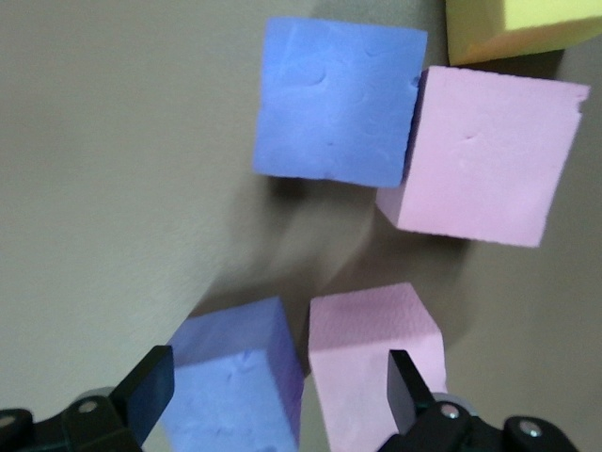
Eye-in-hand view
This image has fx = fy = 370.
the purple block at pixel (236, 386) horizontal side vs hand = left
